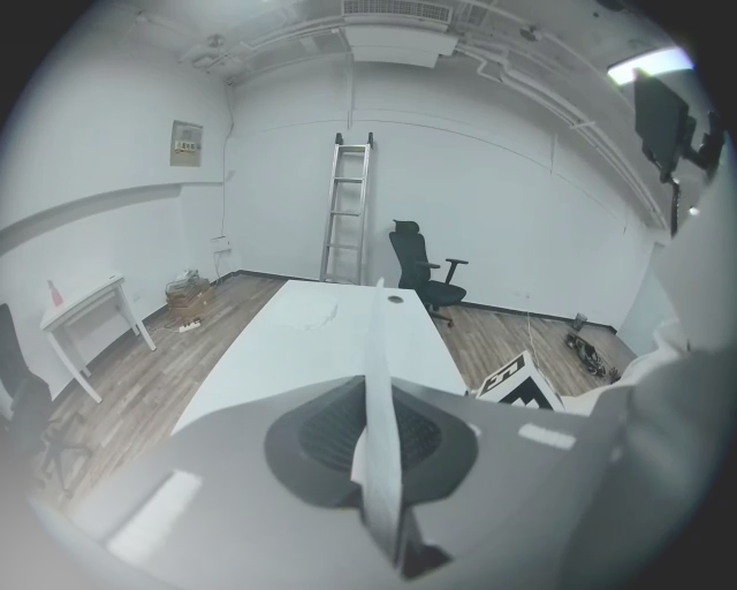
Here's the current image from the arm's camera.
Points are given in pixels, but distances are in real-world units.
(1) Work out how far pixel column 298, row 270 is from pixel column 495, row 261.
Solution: about 2.42 metres
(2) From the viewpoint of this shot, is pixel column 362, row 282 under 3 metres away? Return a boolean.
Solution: true
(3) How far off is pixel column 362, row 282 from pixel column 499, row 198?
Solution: about 1.85 metres
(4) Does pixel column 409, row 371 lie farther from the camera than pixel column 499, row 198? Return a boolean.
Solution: false
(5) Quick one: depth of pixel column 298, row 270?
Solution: about 2.12 metres
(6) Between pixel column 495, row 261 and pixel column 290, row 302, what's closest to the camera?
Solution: pixel column 290, row 302
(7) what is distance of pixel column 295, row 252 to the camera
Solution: about 2.02 metres
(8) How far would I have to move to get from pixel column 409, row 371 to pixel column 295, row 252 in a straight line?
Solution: about 2.01 metres
